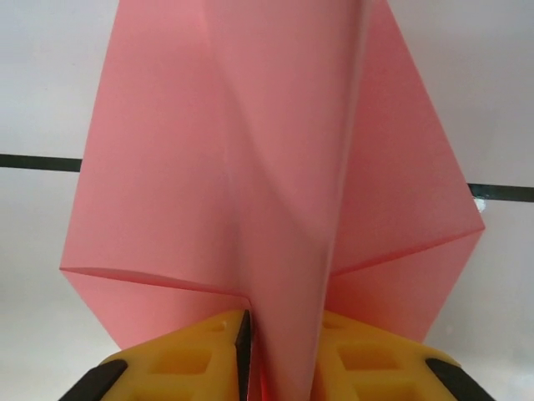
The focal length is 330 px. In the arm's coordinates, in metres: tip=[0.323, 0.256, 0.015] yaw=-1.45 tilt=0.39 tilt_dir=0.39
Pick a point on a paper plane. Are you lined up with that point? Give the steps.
Paper plane: pixel (274, 150)
Where the gripper would land: (273, 325)
Gap right in the picture ≈ 0.001 m
Gap up in the picture ≈ 0.048 m
Picture right, in the arm's axes = (cos(yaw), sin(yaw)) = (cos(-1.45), sin(-1.45)) = (0.121, -0.993)
Picture up, in the arm's axes = (-sin(yaw), cos(yaw)) = (0.993, 0.121)
Move = gap right · picture right + gap up · picture up = 0.001 · (0.121, -0.993) + 0.048 · (0.993, 0.121) = (0.048, 0.005) m
Goal = tip + move = (0.323, 0.256) + (0.048, 0.005) = (0.371, 0.261) m
Length of the move = √(0.048² + 0.005²) = 0.048 m
Lined up (within 0.02 m)? 0.048 ≥ 0.02, so no
